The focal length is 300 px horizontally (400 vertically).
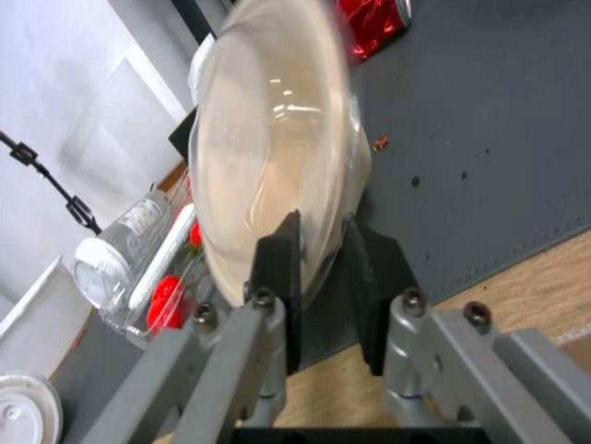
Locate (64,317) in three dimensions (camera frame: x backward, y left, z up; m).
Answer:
(-0.532, 0.419, -0.129)

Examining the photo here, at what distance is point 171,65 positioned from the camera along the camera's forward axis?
0.806 metres

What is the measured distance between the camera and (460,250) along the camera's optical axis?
142 millimetres

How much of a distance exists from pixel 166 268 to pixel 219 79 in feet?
0.855

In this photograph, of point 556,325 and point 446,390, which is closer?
point 446,390

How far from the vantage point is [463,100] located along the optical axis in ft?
0.663

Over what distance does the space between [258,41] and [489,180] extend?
0.136 meters

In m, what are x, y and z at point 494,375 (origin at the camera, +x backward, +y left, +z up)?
(-0.060, -0.040, -0.023)

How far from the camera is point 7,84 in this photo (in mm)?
751

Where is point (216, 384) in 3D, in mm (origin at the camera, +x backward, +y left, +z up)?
(-61, 17, -25)

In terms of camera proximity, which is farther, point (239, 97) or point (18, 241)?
point (18, 241)

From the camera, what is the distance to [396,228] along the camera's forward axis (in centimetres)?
17.9

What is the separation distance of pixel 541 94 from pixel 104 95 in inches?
33.60

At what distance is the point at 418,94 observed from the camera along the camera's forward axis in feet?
0.805

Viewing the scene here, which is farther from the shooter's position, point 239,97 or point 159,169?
point 159,169

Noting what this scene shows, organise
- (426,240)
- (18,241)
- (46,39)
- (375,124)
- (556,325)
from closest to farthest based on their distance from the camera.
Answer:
(556,325) → (426,240) → (375,124) → (46,39) → (18,241)

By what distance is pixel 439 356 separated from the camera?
71mm

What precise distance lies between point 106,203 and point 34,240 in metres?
0.310

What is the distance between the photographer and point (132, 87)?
2.351 ft

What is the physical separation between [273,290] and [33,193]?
114.9 centimetres

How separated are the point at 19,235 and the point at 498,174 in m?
1.323

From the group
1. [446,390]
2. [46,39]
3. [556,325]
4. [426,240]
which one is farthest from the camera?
[46,39]

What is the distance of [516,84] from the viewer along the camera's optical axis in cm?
17.7
